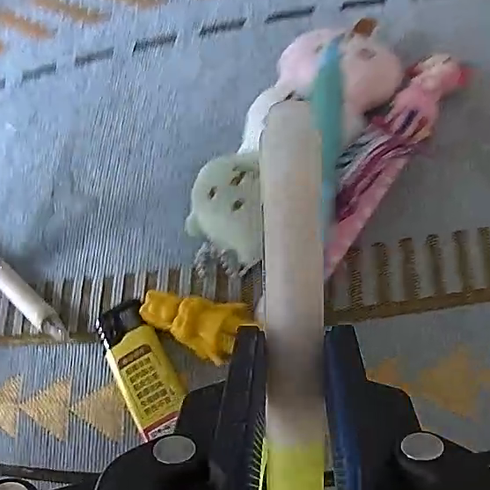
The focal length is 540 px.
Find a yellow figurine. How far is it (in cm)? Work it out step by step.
Position in the image: (205, 325)
Edges: (192, 352), (201, 297)
Apparent size = √((201 − 192)² + (352 − 297)²) = 56 px
Actual size ≈ 2.1 cm
Distance = focal length × actual size ÷ apparent size = 540 × 2.1 ÷ 56 = 20.2 cm
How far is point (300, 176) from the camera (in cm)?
13.0
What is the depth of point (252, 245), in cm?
19.4
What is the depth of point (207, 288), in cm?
21.3
